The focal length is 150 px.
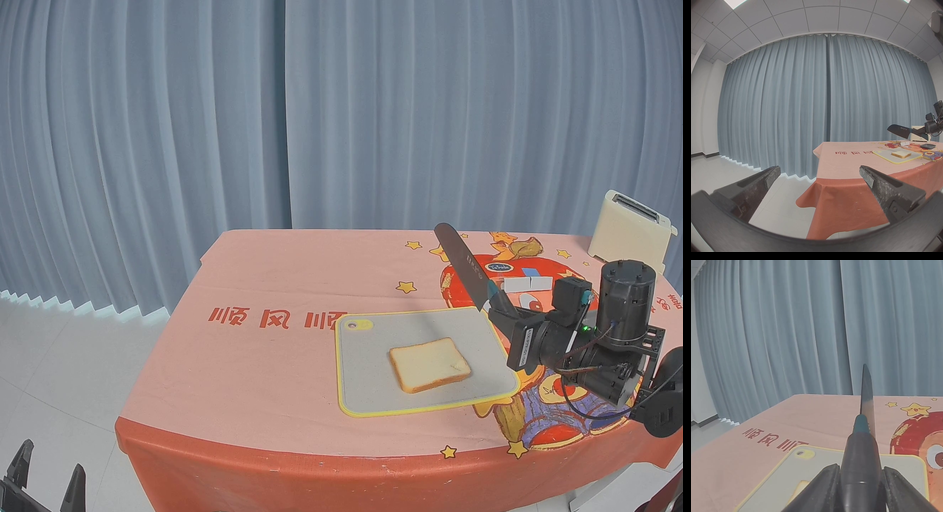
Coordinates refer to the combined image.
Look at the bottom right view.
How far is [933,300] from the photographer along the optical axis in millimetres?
635

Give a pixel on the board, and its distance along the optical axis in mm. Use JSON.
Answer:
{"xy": [773, 500], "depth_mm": 201}

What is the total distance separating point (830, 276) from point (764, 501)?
1178mm

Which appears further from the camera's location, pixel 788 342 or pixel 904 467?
pixel 788 342

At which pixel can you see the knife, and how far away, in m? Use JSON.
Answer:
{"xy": [863, 446], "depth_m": 0.077}

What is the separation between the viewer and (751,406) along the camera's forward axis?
80.10 inches

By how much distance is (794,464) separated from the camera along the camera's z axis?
0.899 feet

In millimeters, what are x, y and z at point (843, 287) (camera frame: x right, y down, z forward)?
(142, -642, 893)

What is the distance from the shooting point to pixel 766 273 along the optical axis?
1.30 m

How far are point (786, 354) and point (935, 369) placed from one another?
1.21 meters

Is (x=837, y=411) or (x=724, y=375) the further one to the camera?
(x=724, y=375)

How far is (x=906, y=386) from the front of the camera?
878 mm

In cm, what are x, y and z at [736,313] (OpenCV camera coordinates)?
(-98.3, -82.7, 170.2)

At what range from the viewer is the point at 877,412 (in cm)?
39.6

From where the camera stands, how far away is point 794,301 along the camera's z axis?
118.7 centimetres

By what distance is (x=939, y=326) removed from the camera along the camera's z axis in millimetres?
658

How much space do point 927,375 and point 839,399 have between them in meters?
0.63

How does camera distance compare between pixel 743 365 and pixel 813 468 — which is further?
pixel 743 365

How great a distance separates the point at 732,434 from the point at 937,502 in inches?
20.78
